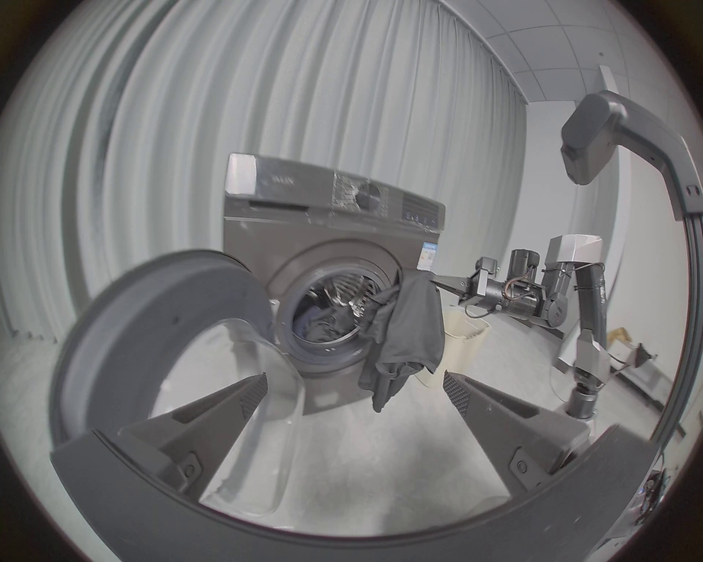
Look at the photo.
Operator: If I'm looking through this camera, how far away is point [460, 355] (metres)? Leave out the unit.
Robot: 0.848
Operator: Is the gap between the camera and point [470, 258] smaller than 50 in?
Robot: No.
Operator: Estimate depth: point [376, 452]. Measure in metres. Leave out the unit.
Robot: 0.551
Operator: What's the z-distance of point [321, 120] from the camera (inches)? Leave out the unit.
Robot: 30.0
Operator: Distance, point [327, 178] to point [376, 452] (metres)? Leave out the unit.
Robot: 0.883
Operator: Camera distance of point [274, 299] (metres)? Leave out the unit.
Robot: 0.431
